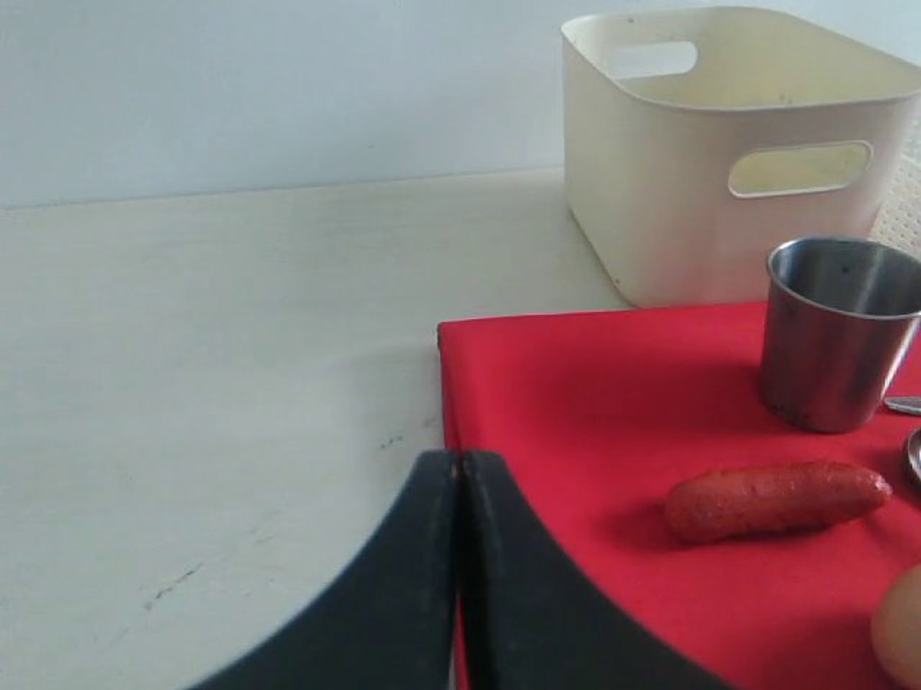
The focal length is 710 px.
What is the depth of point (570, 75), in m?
0.54
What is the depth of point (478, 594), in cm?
8.4
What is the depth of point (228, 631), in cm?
30.2
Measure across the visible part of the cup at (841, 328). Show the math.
Physical size ≈ 10.3 cm
Endpoints: (835, 432), (847, 238)
Size in the image = √((847 − 835)² + (432 − 238)²) = 194 px
